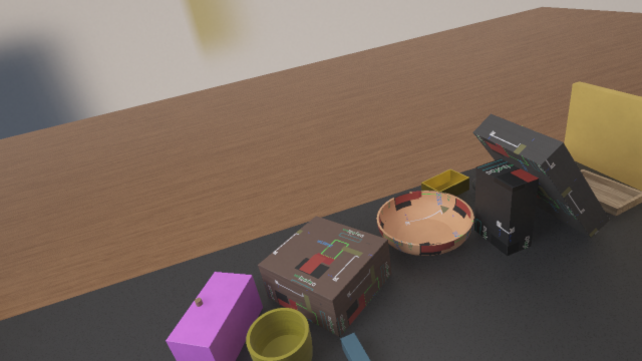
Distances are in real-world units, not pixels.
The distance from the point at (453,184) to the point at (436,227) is 17 cm.
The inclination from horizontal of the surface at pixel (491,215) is 90°.
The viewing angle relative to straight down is 61°.
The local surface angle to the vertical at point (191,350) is 0°.
